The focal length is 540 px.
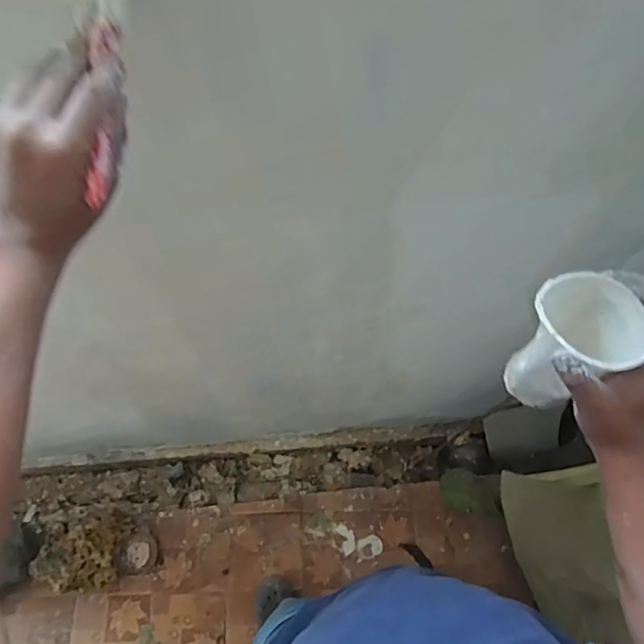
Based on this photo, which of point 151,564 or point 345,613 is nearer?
point 345,613

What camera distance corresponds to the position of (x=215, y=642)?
1.304 metres

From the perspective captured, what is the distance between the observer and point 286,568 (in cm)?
140.1

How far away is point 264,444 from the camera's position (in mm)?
1626

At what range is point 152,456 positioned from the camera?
5.400 ft

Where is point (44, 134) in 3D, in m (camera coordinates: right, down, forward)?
(-0.167, -0.109, 0.335)

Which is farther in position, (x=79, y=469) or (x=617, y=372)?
(x=79, y=469)

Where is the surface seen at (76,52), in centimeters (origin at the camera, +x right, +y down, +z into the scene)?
(-16.2, -17.4, 37.4)

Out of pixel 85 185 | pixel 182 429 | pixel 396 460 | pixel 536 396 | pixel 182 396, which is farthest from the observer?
pixel 396 460

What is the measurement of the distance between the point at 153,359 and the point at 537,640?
86.9cm

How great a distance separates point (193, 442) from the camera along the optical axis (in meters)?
1.629

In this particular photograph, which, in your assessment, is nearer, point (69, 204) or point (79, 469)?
point (69, 204)

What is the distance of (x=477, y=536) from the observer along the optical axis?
4.706ft

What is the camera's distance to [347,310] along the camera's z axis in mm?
940

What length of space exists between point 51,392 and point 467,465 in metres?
1.181

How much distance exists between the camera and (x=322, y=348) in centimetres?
104.8

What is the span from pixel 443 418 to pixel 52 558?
1.142 m

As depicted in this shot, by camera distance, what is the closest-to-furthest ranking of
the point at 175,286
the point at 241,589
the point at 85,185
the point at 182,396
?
the point at 85,185
the point at 175,286
the point at 182,396
the point at 241,589

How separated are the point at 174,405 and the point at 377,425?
63.5cm

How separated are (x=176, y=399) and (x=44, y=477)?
79.9 centimetres

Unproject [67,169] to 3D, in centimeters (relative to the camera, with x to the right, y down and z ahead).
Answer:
(-15.9, -9.2, 34.6)

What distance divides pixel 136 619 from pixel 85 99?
1.410 meters

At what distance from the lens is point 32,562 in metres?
1.315
